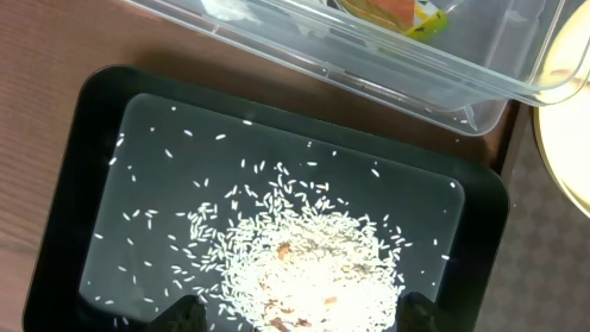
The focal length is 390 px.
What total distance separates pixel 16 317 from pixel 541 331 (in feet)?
1.240

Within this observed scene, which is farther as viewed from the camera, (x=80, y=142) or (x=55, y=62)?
(x=55, y=62)

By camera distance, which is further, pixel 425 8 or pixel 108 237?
pixel 108 237

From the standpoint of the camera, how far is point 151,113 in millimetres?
270

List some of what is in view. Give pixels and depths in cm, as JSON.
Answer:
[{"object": "black tray", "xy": [69, 237], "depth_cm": 25.7}]

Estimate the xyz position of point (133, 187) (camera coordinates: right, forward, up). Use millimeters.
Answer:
(-113, 271, -15)

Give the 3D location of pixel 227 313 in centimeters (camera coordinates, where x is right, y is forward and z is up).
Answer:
(-4.7, 27.0, -10.4)

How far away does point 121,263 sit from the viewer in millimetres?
271

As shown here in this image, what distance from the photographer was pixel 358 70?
263mm

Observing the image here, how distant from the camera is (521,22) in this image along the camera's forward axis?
10.37 inches

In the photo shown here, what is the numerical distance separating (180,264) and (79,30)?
17.9 centimetres

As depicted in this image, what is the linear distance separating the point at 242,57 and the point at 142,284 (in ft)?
0.573

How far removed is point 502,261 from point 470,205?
1.88 inches

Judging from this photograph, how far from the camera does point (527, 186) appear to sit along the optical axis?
270 millimetres

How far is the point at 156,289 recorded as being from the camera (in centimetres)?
27.0

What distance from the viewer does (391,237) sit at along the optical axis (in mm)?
270

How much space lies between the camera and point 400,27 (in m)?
0.254
